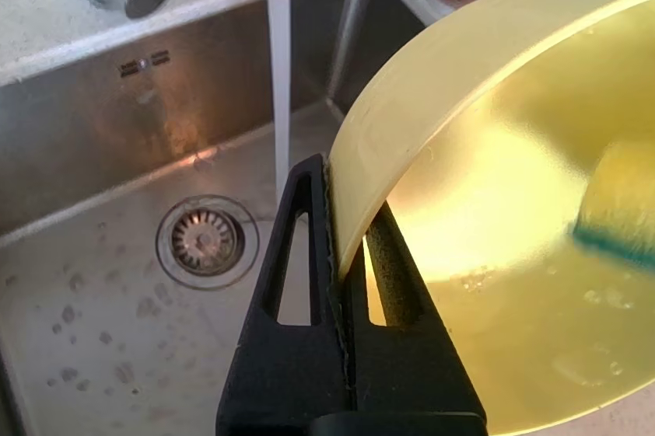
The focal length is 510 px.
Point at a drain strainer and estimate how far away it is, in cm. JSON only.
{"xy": [208, 231], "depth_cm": 61.2}
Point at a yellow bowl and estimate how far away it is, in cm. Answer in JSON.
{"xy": [571, 66], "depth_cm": 16.4}
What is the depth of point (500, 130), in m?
0.187
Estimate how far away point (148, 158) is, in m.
0.600
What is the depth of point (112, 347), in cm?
53.0
